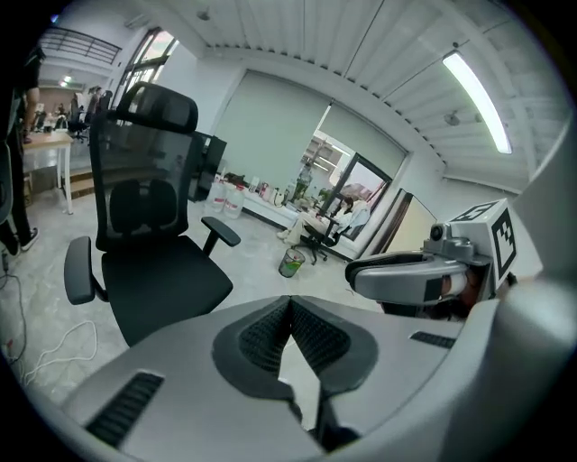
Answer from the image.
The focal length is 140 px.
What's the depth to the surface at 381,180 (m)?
I'd estimate 2.371 m.
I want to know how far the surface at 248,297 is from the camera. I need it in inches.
About 43.0 in from the camera.
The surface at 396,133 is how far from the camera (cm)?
Looks like 182.9 cm.
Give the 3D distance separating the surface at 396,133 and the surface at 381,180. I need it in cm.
That's roughly 95.3 cm.
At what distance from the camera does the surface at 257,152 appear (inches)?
Estimated at 89.7 in.
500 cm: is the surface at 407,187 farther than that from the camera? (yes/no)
no
